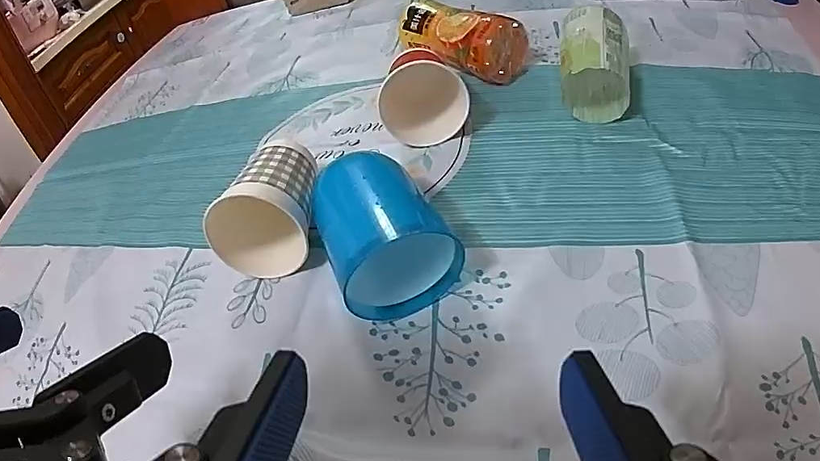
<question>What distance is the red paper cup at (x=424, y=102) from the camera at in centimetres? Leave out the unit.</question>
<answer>38.3</answer>
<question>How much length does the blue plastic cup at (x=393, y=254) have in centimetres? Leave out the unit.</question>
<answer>10.7</answer>
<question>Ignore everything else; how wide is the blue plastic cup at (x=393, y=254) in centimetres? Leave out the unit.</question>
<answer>6.6</answer>
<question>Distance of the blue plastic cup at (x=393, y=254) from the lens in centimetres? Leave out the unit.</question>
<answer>26.4</answer>
